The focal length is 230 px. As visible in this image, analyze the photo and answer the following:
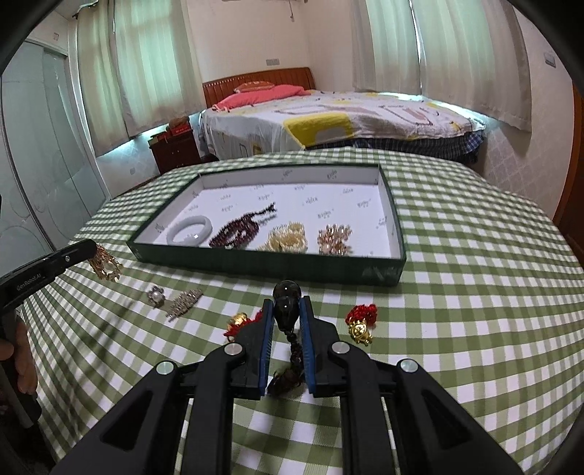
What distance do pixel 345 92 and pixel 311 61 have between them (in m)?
0.925

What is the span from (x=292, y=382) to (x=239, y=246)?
16.7cm

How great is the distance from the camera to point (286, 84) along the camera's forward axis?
2197mm

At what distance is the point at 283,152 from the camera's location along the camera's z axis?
1.893ft

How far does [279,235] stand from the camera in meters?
0.237

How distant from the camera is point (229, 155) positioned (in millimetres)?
1232

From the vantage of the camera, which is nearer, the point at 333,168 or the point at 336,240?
the point at 336,240

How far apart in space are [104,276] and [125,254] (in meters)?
0.142

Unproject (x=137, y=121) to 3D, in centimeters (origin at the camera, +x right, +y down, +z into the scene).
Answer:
(-153.1, -134.9, 165.5)

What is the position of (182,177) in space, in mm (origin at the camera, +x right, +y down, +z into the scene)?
(-261, -187, 510)

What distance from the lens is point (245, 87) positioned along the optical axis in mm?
1798

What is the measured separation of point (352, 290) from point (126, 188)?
282.3 centimetres

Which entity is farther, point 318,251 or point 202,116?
point 202,116

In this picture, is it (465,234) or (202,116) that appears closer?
(465,234)

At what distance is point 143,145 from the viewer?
1.927 metres

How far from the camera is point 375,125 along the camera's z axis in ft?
2.038

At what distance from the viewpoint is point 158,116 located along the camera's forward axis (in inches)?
70.53

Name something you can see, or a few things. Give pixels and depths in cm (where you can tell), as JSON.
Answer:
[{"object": "cream pearl bracelet", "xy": [288, 236]}, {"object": "white bangle", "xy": [189, 229]}, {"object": "dark gourd pendant", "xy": [286, 305], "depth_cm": 12.0}, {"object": "pink-gold bead bracelet", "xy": [334, 238]}, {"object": "pearl ring", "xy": [157, 295]}, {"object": "red knot charm", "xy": [239, 323]}]
